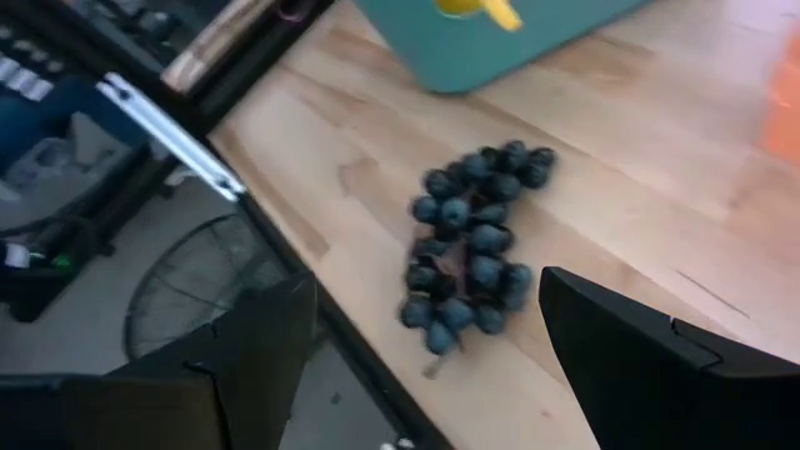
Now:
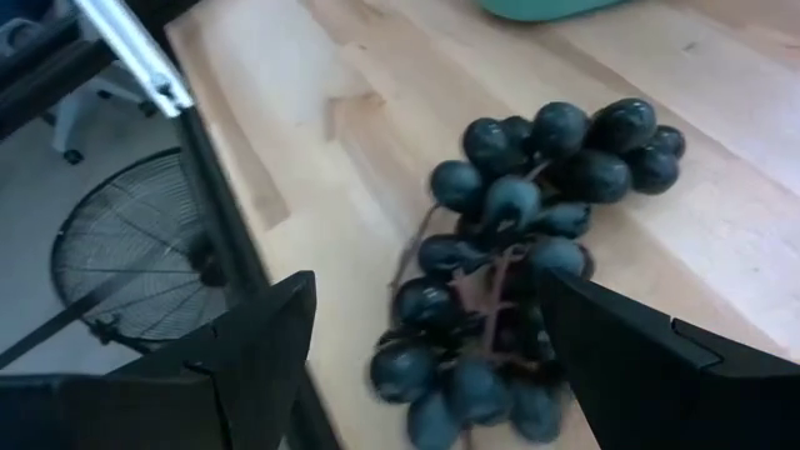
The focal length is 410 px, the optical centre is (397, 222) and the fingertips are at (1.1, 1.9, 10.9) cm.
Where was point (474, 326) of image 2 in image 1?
[451, 283]
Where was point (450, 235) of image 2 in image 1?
[429, 237]
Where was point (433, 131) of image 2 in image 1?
[411, 176]
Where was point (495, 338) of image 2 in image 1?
[466, 288]
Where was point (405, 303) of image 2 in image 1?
[410, 279]
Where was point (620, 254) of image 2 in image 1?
[533, 229]
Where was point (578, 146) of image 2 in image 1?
[486, 174]
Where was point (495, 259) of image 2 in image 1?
[453, 245]
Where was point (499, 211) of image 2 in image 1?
[448, 219]
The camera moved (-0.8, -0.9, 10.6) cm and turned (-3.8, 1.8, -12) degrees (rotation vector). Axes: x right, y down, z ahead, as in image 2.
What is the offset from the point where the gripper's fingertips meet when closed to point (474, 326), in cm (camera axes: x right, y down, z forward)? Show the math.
Same point in image 1: (451, 283)
Lens distortion: small
Without the rotation = (451, 283) rotated by (3.8, -1.8, 12) degrees = (427, 264)
Parallax in y = 264 - 326 = -62 px
Pixels from centre = 264 - 222 = 42 px
Depth = (focal length · move down - pixels from centre · move ahead) / parallax = (410 · (-0.9) - 42 · 10.6) / (-62) = (-369 - 445.2) / (-62) = -814.2 / (-62) = 13.1 cm
Right of the camera = (x - centre x) · depth / focal length = (474 - 397) · 13.1 / 410 = 2.5 cm
Down from the camera = (y - centre y) · depth / focal length = (326 - 222) · 13.1 / 410 = 3.3 cm
Offset = (right, down, depth) - fingertips = (2.5, 3.3, 13.1) - (1.1, 1.9, 10.9) = (1.4, 1.4, 2.2) cm
Between the fingers? no
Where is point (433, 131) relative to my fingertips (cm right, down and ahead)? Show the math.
Same point in image 1: (411, 176)
Lens distortion: small
Without the rotation = (411, 176) rotated by (3.8, -1.8, 12) degrees = (410, 151)
Parallax in x = 410 - 433 = -23 px
Pixels from centre = 410 - 397 = 13 px
Depth = (focal length · move right - pixels from centre · move ahead) / parallax = (410 · (-0.8) - 13 · 10.6) / (-23) = (-328 - 137.8) / (-23) = -465.8 / (-23) = 20.3 cm
Right of the camera = (x - centre x) · depth / focal length = (433 - 397) · 20.3 / 410 = 1.8 cm
Down from the camera = (y - centre y) · depth / focal length = (131 - 222) · 20.3 / 410 = -4.5 cm
Offset = (right, down, depth) - fingertips = (1.8, -4.5, 20.3) - (1.1, 1.9, 10.9) = (0.7, -6.4, 9.4) cm
Between the fingers? no
